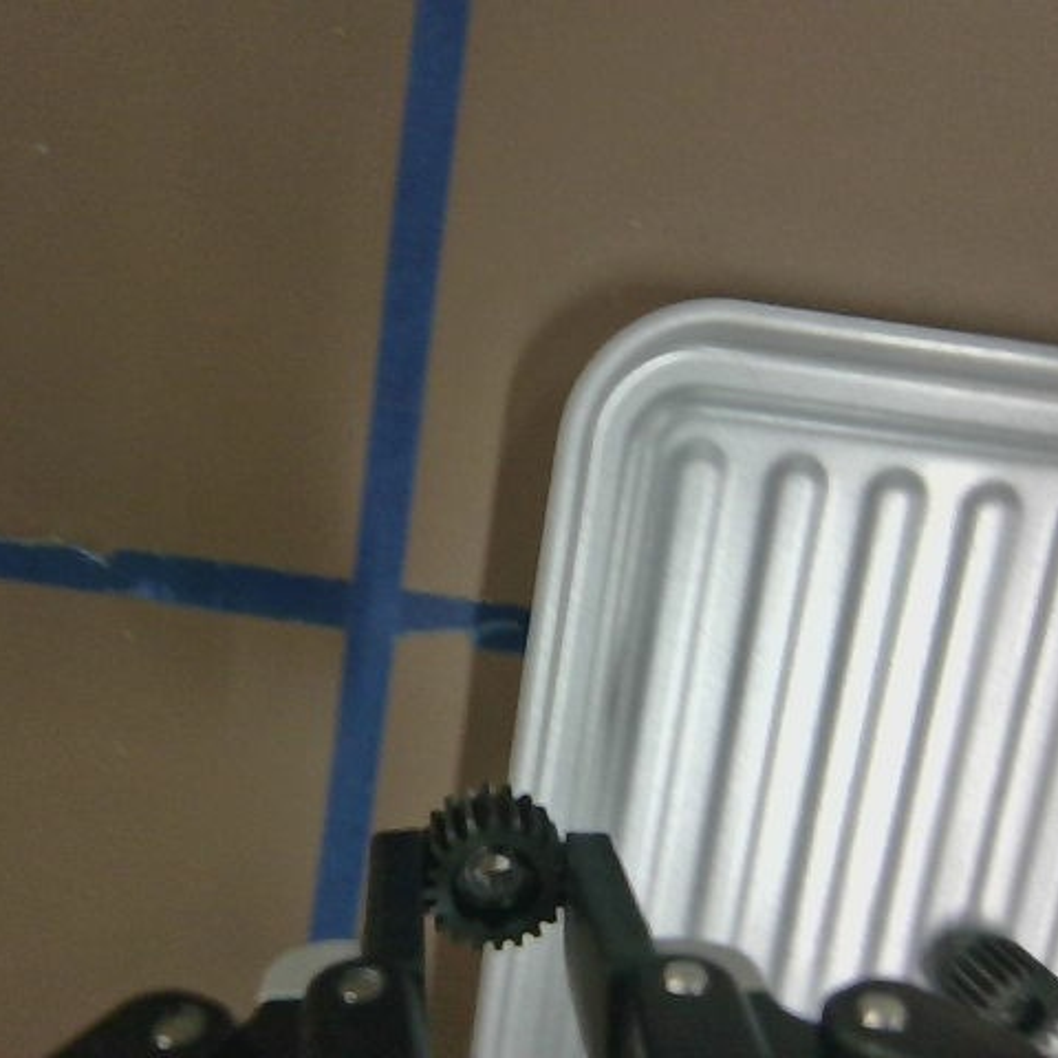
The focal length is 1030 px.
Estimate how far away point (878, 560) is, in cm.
20.6
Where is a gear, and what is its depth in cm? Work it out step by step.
Position in the image: (492, 843)
Opposite edges: (494, 790), (494, 944)
Apparent size = 944 - 790 = 154 px
Real size: about 2.2 cm
Distance = focal length * real size / apparent size = 1030 * 2.2 / 154 = 14.7 cm
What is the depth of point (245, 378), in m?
0.20
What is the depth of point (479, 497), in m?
0.20
